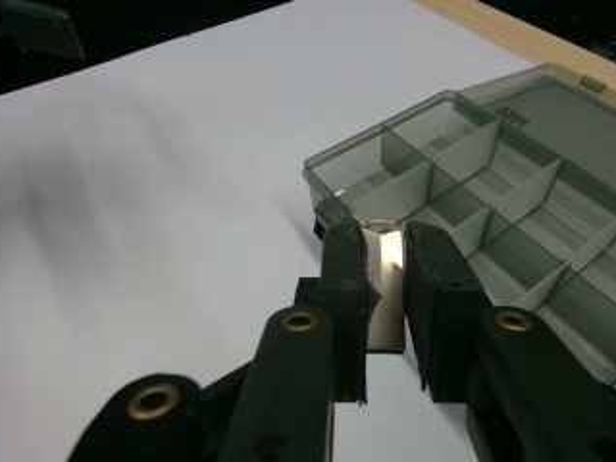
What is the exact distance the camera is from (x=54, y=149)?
364 mm

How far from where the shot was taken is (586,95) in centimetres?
32.8

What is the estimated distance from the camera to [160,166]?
337mm

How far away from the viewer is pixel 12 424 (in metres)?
0.22

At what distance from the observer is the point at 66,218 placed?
12.30 inches

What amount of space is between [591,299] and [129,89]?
0.41 meters

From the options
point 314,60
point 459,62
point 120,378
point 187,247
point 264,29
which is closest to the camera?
point 120,378

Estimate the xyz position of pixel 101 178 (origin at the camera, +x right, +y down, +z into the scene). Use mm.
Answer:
(-157, -41, 335)

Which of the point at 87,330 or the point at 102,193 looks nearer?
the point at 87,330

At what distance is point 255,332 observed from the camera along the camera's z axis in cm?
23.9

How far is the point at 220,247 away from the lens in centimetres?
28.0

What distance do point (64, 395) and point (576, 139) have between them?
14.47 inches

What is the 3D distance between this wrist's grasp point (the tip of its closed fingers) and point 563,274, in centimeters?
14.0

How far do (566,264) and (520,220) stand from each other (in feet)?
0.24

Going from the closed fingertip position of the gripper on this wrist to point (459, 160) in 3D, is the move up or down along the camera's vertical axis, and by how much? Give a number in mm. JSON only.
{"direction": "up", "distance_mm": 53}

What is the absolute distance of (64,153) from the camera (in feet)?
1.18

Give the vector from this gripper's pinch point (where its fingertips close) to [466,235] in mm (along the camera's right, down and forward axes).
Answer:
(69, -4, 116)

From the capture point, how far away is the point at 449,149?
0.837 ft

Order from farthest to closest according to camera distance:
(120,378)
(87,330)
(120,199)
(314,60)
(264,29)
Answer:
(264,29), (314,60), (120,199), (87,330), (120,378)

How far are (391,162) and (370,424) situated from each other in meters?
0.17

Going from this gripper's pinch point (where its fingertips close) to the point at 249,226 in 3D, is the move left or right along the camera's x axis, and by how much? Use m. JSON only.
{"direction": "left", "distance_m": 0.059}

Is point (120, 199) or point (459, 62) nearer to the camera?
point (120, 199)

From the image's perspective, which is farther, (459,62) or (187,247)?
(459,62)

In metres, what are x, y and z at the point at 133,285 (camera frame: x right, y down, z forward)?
(-0.106, 0.034, 0.268)

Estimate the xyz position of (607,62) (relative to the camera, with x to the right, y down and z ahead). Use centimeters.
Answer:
(30.8, -17.4, 40.0)

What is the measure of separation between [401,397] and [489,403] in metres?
0.15

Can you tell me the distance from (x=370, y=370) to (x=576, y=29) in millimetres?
1755
